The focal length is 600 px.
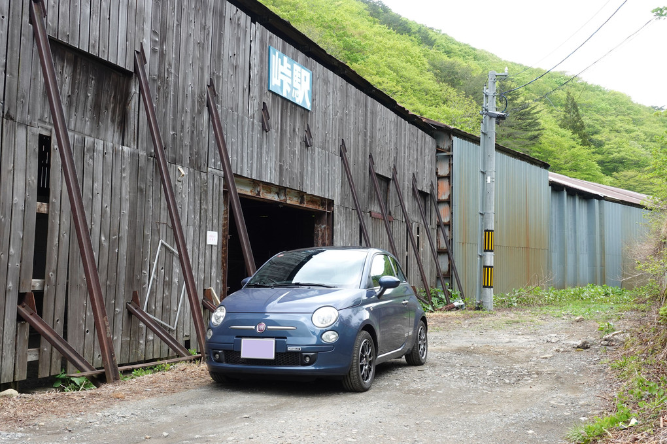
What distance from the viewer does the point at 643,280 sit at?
94.4 ft

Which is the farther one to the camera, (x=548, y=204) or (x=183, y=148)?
(x=548, y=204)

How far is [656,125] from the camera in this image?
197ft

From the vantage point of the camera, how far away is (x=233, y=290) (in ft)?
61.4

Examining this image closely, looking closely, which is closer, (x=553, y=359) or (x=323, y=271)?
(x=323, y=271)

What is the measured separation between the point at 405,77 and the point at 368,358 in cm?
4655

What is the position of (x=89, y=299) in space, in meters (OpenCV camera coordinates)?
(-2.98, 0.95, 7.38)

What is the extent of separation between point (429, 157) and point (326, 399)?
15609mm

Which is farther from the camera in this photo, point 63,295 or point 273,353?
point 63,295

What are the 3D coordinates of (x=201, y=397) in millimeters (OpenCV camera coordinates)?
(-1351, 1788, 6145)

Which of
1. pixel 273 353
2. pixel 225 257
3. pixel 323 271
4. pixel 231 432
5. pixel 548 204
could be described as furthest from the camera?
pixel 548 204

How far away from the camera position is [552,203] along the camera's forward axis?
27.8 metres

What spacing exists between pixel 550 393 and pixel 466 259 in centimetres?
1486

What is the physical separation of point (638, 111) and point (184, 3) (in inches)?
2704

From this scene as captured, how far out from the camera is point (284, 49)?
12742mm

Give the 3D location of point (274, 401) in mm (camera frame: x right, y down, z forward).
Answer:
(-588, 1779, 5980)

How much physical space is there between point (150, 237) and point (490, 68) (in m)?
61.5

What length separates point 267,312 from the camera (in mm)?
6246

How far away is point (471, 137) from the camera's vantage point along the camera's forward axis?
73.1 ft

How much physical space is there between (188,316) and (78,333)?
2332 millimetres

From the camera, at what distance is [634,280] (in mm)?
32781

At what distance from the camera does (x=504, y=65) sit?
7106cm

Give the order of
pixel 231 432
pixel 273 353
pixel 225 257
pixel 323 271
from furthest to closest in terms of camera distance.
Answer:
pixel 225 257, pixel 323 271, pixel 273 353, pixel 231 432
